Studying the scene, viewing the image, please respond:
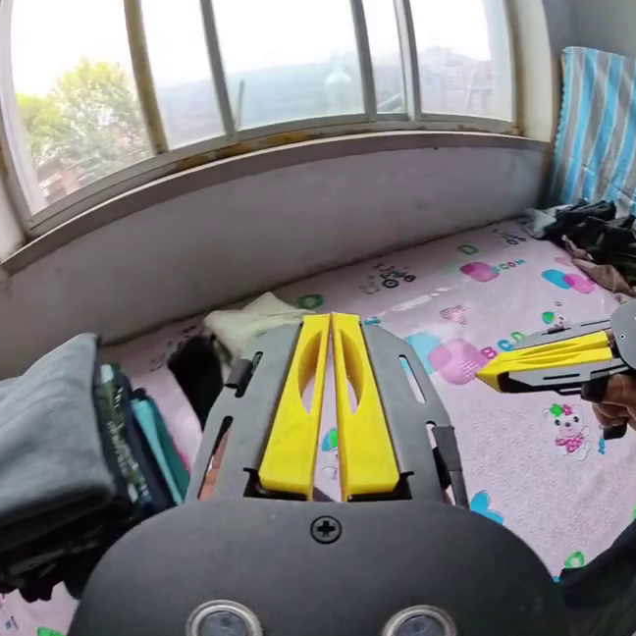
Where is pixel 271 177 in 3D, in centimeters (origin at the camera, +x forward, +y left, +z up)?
(89.0, 16.4, 49.2)

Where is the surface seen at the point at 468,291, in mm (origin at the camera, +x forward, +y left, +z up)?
(941, -561, 98)

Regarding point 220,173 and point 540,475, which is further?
point 220,173

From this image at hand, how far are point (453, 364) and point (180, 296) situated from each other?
0.995 m

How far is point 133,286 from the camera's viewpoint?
915 millimetres

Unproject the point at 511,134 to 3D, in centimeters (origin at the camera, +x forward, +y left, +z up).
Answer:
(134.6, -131.0, 124.1)

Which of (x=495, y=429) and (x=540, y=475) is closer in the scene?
(x=540, y=475)

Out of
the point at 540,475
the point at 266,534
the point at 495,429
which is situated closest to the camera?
the point at 266,534

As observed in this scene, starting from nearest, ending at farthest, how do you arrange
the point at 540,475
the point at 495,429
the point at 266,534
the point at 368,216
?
the point at 266,534, the point at 540,475, the point at 495,429, the point at 368,216

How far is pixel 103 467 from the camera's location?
203mm

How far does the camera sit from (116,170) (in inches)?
33.38

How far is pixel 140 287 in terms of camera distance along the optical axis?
929mm

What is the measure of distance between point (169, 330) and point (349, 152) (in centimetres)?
98.4

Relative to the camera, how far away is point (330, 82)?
98.2 centimetres

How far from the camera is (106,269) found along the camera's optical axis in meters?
0.835

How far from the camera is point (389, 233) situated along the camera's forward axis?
120.6 cm

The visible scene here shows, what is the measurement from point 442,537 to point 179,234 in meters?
1.043

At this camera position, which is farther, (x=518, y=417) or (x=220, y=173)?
(x=220, y=173)

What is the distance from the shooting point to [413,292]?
3.233 ft

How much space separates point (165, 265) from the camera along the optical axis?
3.029 feet

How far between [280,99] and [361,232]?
0.687m

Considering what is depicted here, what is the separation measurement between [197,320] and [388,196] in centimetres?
94.3

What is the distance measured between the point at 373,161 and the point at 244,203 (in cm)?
52.7
